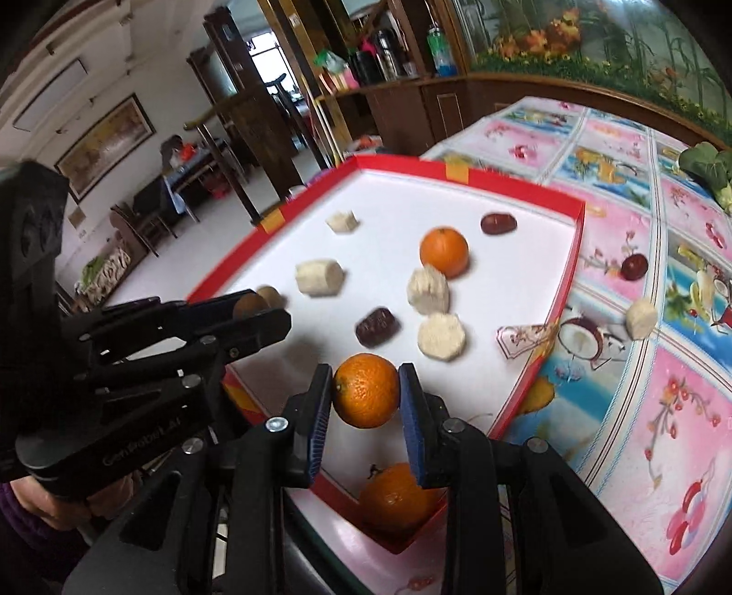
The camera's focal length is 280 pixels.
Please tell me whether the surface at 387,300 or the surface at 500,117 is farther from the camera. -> My answer is the surface at 500,117.
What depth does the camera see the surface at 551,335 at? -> Roughly 11.3 cm.
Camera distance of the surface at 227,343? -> 11.2 cm or so.
